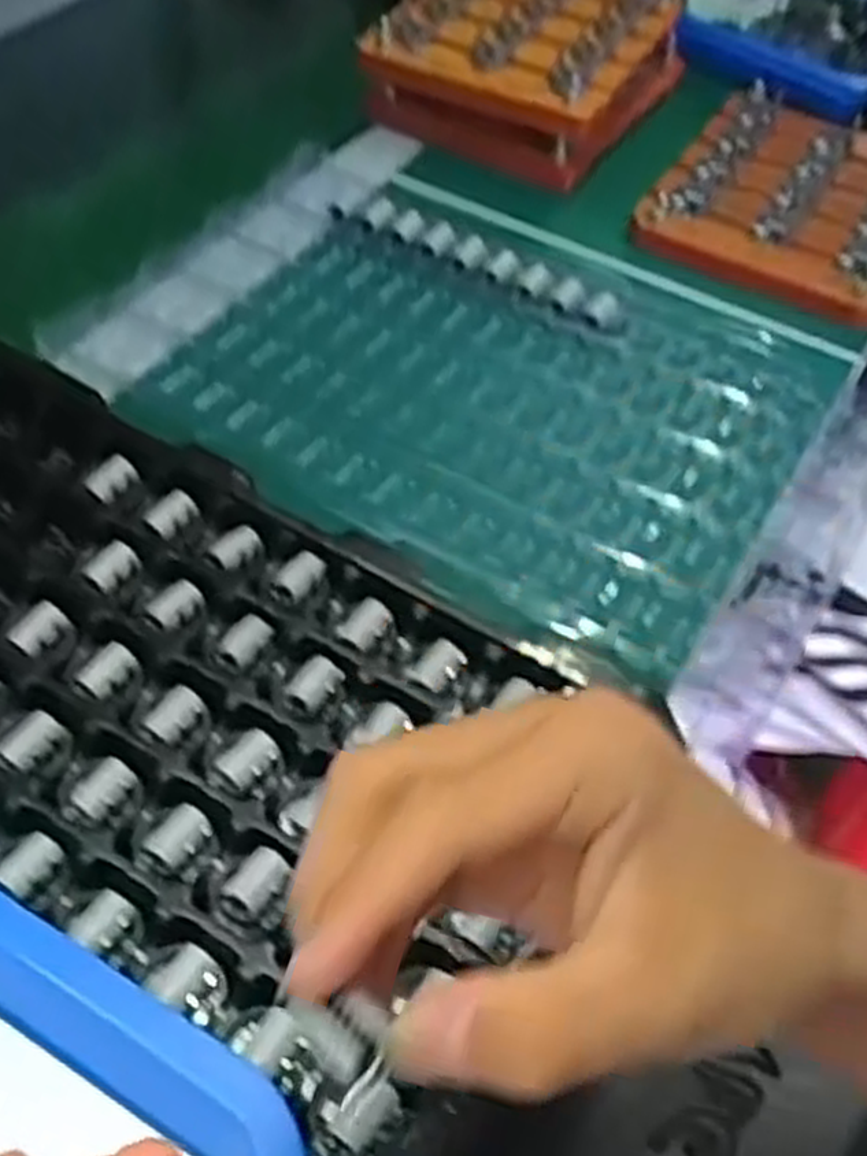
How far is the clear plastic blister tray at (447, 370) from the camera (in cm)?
52.7
